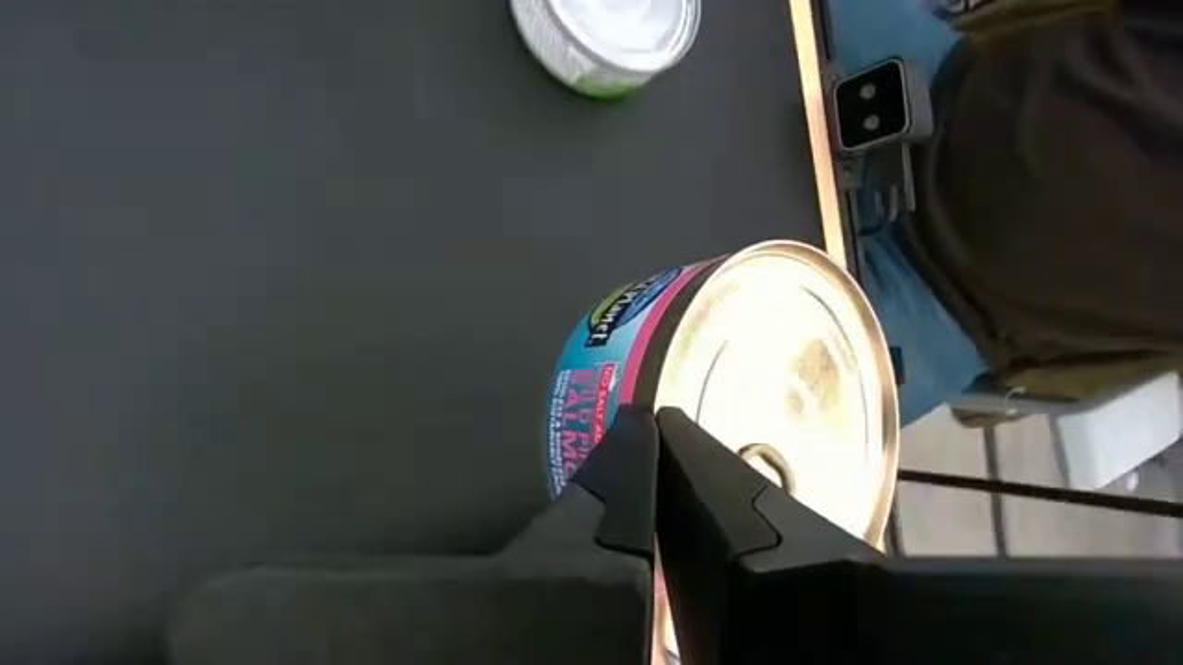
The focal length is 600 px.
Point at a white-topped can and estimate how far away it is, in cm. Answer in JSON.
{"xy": [605, 43], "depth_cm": 25.9}
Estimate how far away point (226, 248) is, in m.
0.213
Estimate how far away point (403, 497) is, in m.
0.239
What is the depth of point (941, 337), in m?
0.708
